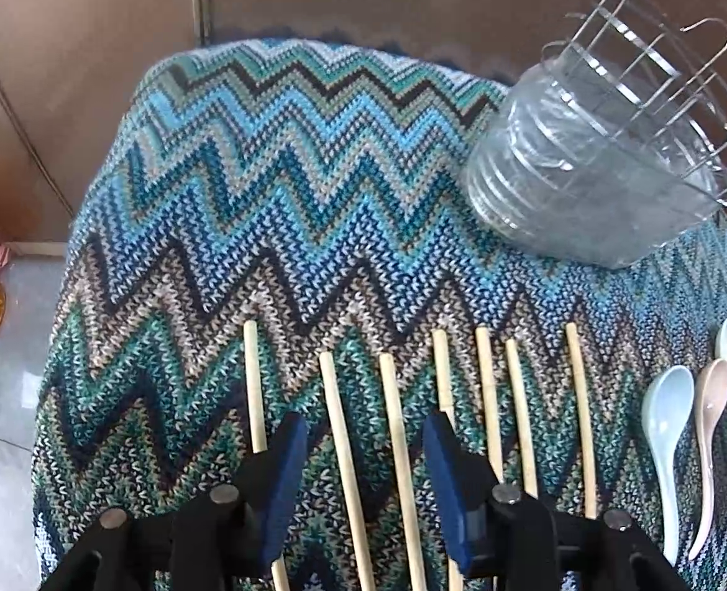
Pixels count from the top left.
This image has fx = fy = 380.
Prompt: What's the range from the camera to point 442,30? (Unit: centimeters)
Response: 23.2 centimeters

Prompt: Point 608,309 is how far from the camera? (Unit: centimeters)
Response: 19.7 centimeters

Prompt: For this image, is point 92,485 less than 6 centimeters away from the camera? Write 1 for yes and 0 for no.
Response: 0

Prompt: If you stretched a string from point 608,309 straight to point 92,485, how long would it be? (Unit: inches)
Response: 11.1 inches

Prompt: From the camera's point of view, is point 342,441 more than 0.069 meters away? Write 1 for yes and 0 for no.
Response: 1

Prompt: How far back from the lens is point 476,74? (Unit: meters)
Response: 0.269 meters

